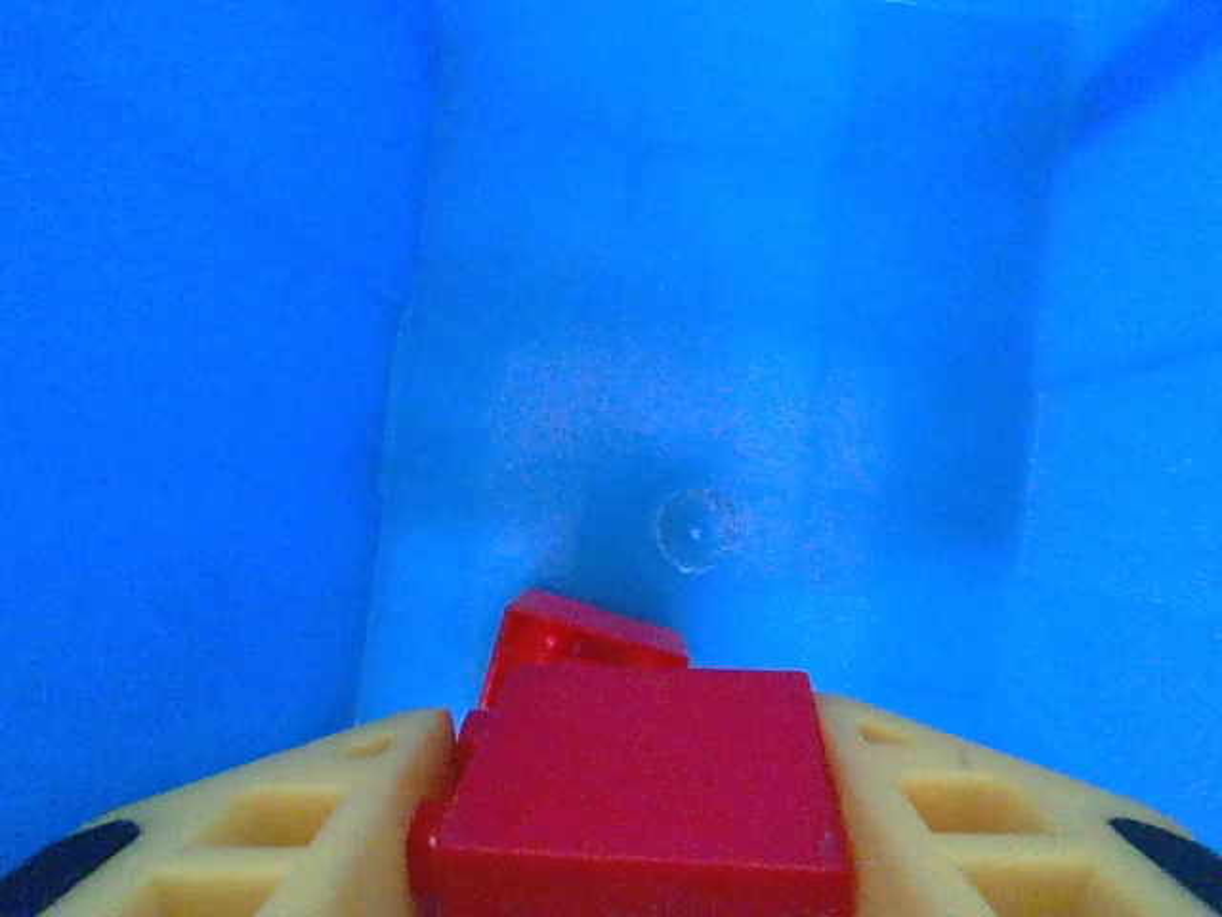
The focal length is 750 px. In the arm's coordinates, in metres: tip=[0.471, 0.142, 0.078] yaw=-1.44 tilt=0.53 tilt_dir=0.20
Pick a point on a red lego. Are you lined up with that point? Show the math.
Red lego: at (621, 791)
Spot straight below the gripper: (622, 741)
Error right in the picture ≈ 0.001 m
Error up in the picture ≈ 0.001 m
Picture right, in the arm's axes = (cos(yaw), sin(yaw)) = (cos(-1.44), sin(-1.44)) = (0.130, -0.991)
Picture up, in the arm's axes = (-sin(yaw), cos(yaw)) = (0.991, 0.130)
Move = error right × picture right + error up × picture up = 0.001 × (0.130, -0.991) + 0.001 × (0.991, 0.130) = (0.001, -0.001) m
New position = tip + move = (0.471, 0.142) + (0.001, -0.001) = (0.472, 0.141) m
Distance to move = √(0.001² + (-0.001)²) = 0.001 m
Lined up (within 0.02 m)? 0.001 < 0.02, so yes
